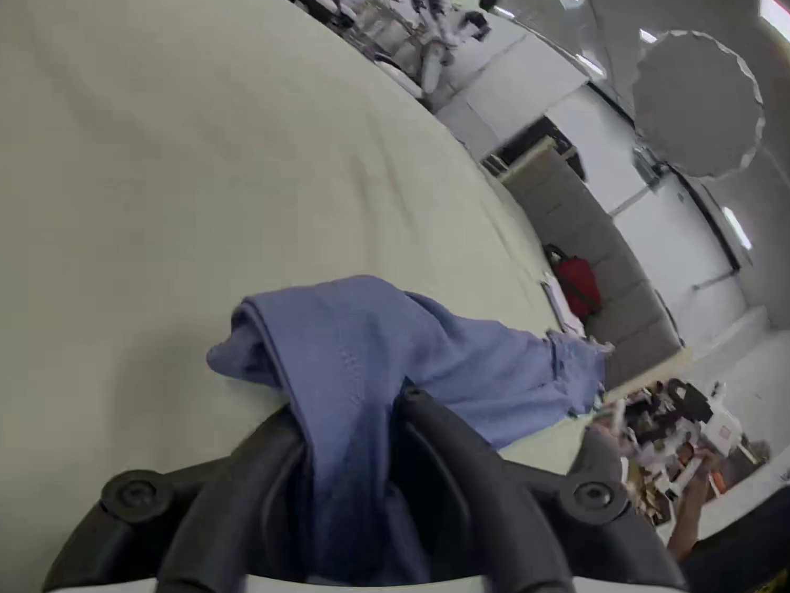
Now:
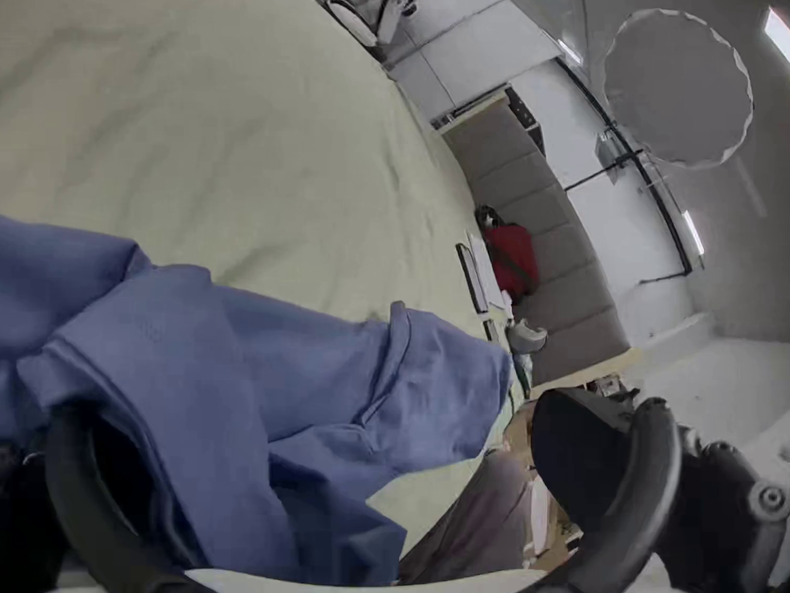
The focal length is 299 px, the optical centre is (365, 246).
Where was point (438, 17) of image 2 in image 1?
[472, 60]
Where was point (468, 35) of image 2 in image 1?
[502, 74]
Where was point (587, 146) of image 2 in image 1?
[625, 160]
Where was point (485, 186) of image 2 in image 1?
[547, 226]
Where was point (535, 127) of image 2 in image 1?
[573, 153]
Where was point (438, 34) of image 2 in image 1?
[473, 76]
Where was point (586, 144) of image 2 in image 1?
[624, 158]
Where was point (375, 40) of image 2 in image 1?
[421, 91]
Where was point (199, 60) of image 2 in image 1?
[417, 188]
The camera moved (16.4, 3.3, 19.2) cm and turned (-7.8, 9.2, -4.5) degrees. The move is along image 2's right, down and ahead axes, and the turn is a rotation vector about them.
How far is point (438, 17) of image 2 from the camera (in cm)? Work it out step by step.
In image 1: (472, 60)
Lens distortion: too large to triangulate
Depth by eye ≈ 280.4 cm
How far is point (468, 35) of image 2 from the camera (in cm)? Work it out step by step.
In image 1: (502, 74)
Lens distortion: too large to triangulate
Depth by eye ≈ 256.4 cm
